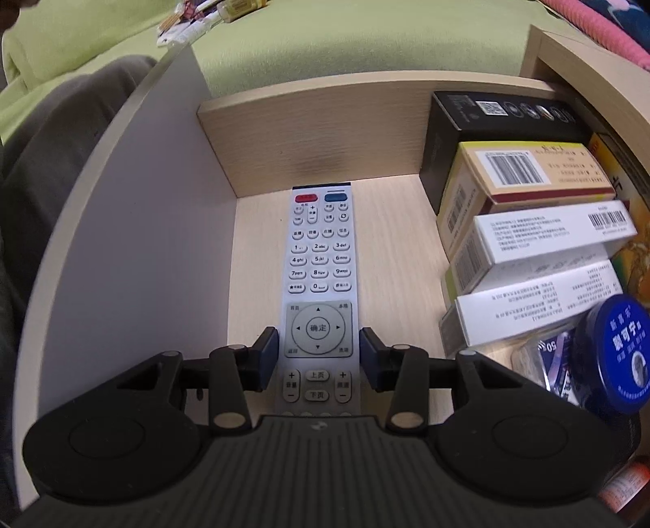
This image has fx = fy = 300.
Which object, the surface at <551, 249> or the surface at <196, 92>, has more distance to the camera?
The farther one is the surface at <196, 92>.
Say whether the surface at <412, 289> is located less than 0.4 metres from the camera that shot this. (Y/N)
Y.
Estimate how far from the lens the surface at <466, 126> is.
Around 0.140 metres.
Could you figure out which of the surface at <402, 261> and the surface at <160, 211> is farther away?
The surface at <402, 261>, I'd say.
